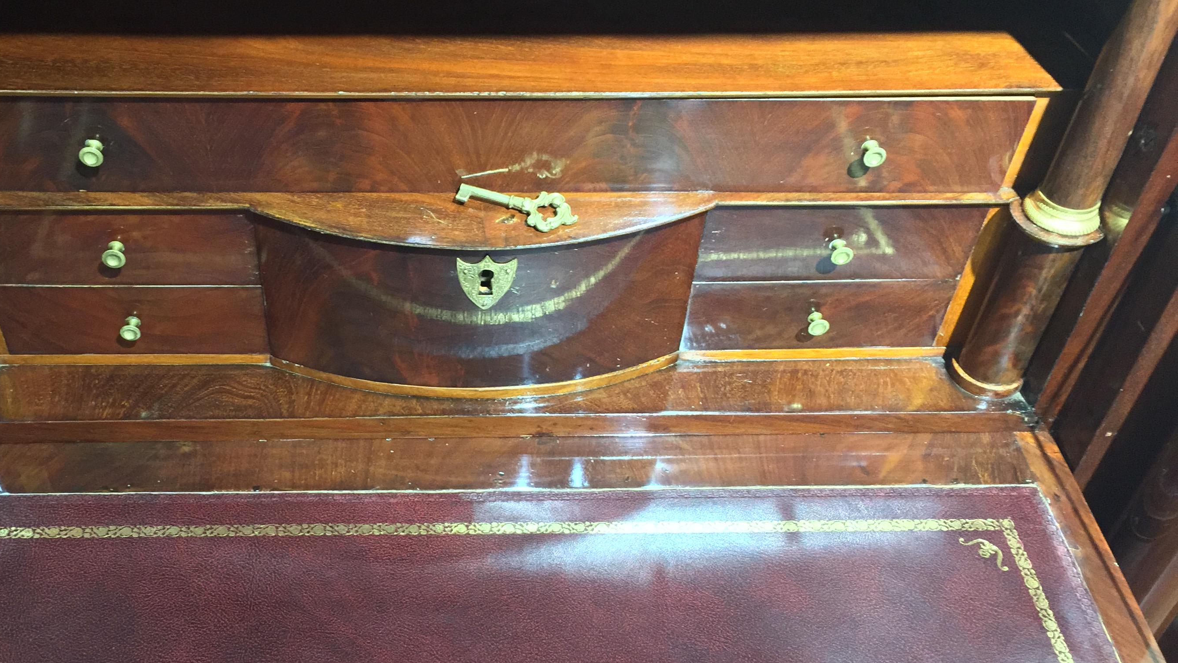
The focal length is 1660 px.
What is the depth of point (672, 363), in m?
1.179
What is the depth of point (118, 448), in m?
1.146
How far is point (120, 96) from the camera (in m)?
1.009
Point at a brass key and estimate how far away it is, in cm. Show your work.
Pixel: (524, 205)
Edges: (458, 191), (577, 218)
Apparent size = sqrt((577 - 458)^2 + (218 - 191)^2) = 122 px
Actual size: about 7.8 cm
Depth = focal length * actual size / apparent size = 1660 * 7.8 / 122 = 106.1 cm
